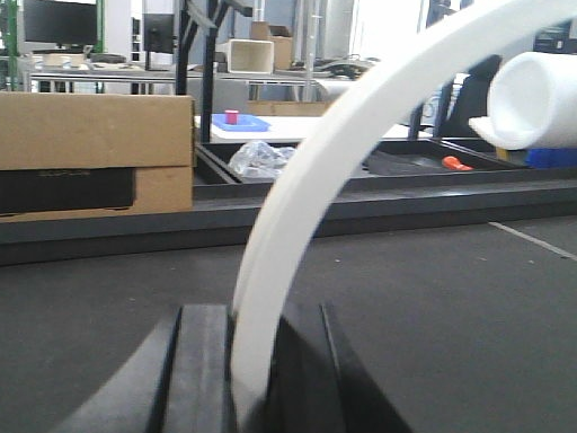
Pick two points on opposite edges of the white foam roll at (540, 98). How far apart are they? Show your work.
Actual size: about 29.4 cm
Edge pixels: (540, 53), (540, 149)
Size in the image = 149 - 53 = 96 px
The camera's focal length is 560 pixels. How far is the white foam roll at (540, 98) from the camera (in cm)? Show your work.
Depth = focal length * actual size / size in the image = 560 * 29.4 / 96 = 171.5 cm
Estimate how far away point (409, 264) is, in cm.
104.2
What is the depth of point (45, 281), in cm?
89.3
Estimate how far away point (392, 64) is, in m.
0.089
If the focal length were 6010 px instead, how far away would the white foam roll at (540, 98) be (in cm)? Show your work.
Depth = focal length * actual size / size in the image = 6010 * 29.4 / 96 = 1840.6 cm
